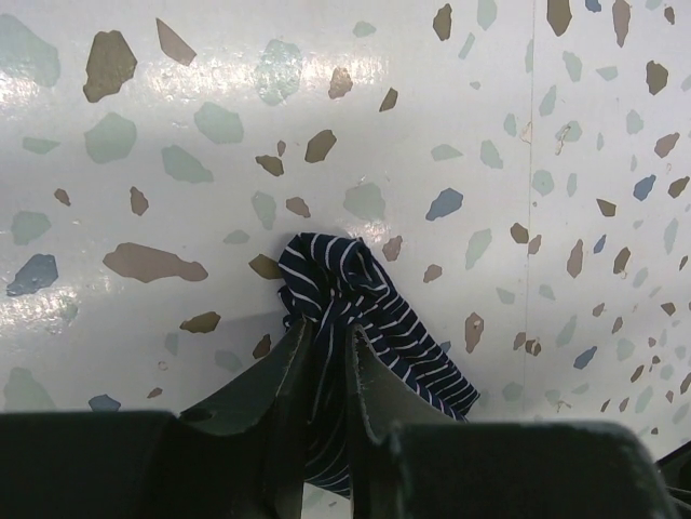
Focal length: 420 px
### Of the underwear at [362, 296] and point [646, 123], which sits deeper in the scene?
Point [646, 123], I'd say.

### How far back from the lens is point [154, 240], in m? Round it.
It's roughly 0.14 m from the lens.

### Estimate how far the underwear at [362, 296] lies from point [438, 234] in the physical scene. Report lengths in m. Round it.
About 0.05 m, straight-line.

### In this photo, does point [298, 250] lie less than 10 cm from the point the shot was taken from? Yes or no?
no

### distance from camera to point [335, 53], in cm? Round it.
Somewhere near 14 cm.

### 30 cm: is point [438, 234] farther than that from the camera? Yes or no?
no

